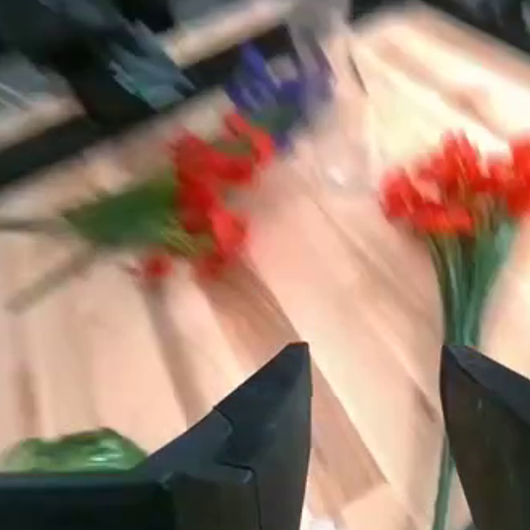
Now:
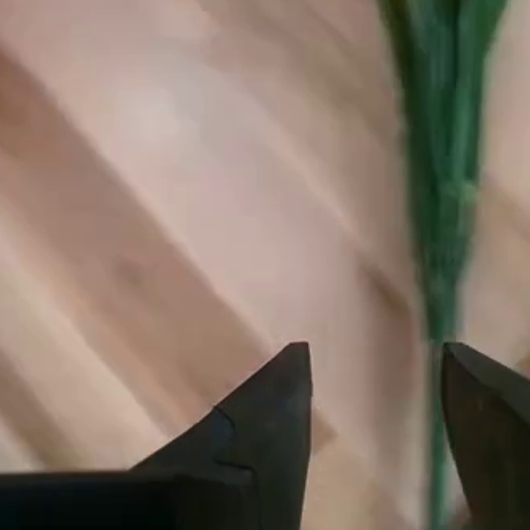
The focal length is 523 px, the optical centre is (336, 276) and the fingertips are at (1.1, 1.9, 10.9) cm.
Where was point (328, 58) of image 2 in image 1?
[412, 300]
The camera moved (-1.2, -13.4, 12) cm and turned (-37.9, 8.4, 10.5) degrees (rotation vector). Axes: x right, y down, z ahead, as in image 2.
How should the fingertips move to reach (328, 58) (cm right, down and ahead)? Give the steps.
In image 1: (412, 300)
Lens distortion: small
Corrected for the turn = (412, 300) rotated by (37.9, -8.4, -10.5) degrees = (307, -101)
Parallax in y = -101 - 58 = -159 px
Pixels from centre = -101 - 276 = -377 px
Depth = (focal length · move down - pixels from centre · move ahead) / parallax = (523 · (-13.4) - (-377) · 12) / (-159) = (-7008.2 - (-4524)) / (-159) = -2484.2 / (-159) = 15.6 cm
Right of the camera = (x - centre x) · depth / focal length = (328 - 336) · 15.6 / 523 = -0.2 cm
Down from the camera = (y - centre y) · depth / focal length = (58 - 276) · 15.6 / 523 = -6.5 cm
Offset = (right, down, depth) - fingertips = (-0.2, -6.5, 15.6) - (1.1, 1.9, 10.9) = (-1.3, -8.4, 4.7) cm
Between the fingers? no
